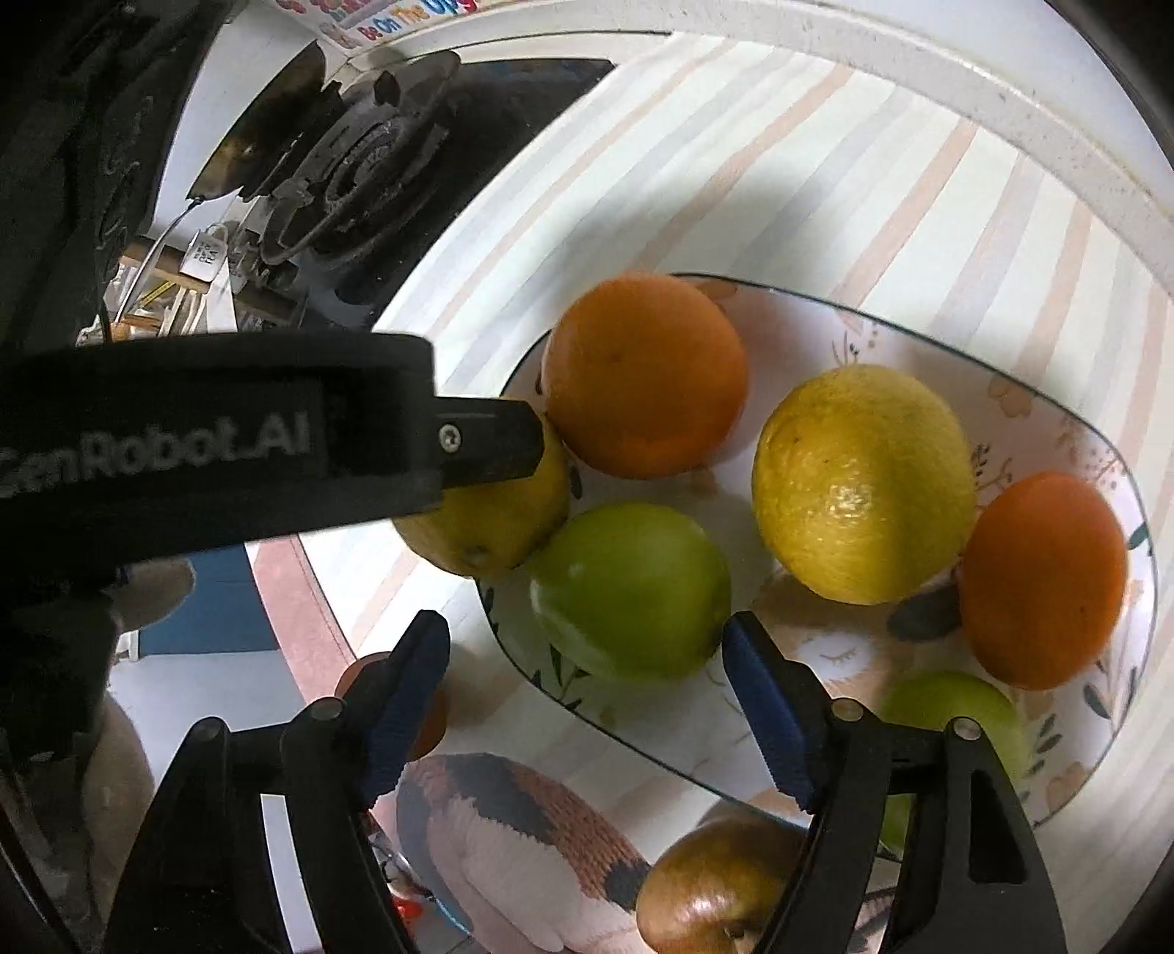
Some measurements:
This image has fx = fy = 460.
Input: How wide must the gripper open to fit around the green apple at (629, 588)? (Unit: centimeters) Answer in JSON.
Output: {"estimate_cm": 5.5}
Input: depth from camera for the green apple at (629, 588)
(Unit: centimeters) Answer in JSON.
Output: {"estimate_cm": 11.0}
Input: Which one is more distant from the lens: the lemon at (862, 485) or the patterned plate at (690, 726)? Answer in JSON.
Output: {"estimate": "patterned plate"}
